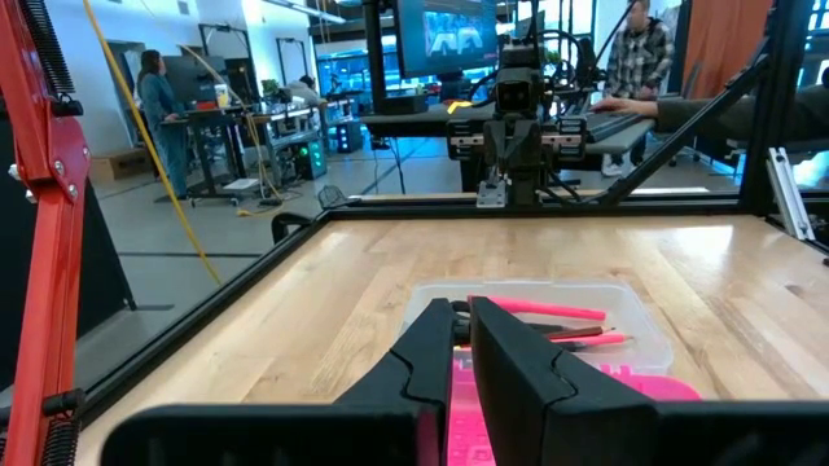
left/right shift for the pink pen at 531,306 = 10.5 centimetres right
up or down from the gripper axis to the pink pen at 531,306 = down
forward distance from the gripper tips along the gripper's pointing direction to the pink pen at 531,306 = 28.1 centimetres
